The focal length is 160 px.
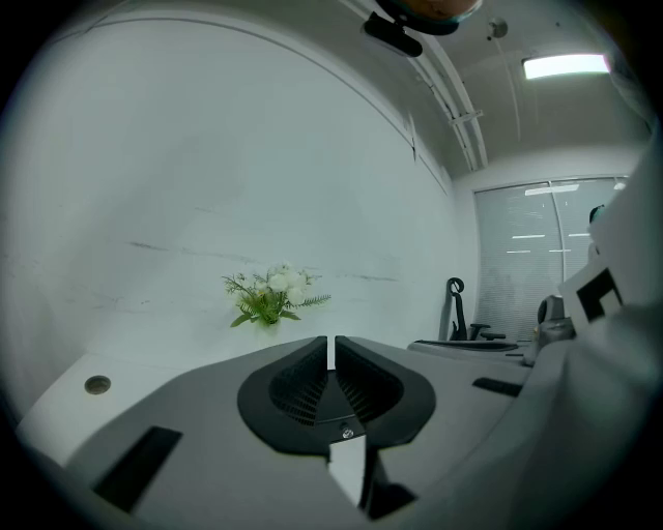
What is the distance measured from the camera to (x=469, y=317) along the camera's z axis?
4.933ft

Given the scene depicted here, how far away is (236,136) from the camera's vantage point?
1.064ft

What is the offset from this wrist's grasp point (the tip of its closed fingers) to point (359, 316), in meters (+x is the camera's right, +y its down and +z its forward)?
(0.108, 0.159, 0.496)

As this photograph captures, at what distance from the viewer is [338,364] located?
0.325ft

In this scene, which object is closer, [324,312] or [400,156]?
[324,312]

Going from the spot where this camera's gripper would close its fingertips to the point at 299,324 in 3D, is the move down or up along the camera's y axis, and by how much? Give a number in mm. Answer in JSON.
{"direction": "down", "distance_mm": 131}

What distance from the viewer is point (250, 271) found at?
0.369m

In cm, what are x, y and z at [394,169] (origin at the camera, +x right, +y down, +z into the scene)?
(36.3, -54.5, 78.5)

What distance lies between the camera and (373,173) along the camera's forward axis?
2.190 feet

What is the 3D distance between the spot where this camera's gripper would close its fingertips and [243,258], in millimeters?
342

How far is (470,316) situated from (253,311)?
2302mm

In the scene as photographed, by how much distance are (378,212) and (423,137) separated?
1.492 m

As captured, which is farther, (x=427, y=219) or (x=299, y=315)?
(x=427, y=219)

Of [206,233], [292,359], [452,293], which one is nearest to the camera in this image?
[292,359]

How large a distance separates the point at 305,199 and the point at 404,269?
64.4cm

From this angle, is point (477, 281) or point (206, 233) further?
point (477, 281)

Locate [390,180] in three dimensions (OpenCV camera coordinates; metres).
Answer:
(0.315, -0.445, 0.750)

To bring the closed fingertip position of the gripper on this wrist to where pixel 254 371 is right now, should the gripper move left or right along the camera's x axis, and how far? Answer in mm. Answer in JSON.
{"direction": "left", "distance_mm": 45}

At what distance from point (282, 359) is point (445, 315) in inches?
73.58

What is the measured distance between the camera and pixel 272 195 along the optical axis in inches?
15.79

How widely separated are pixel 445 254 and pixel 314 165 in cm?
148.9

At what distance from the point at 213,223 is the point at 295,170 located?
0.939 feet

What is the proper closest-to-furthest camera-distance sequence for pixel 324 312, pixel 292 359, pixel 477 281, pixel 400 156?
pixel 292 359 < pixel 324 312 < pixel 400 156 < pixel 477 281

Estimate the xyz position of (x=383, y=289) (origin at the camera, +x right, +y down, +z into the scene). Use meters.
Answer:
(0.245, 0.119, 0.700)

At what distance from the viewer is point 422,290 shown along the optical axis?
97.5cm

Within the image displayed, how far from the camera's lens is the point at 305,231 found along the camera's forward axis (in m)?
0.463

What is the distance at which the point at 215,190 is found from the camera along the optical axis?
31.2cm
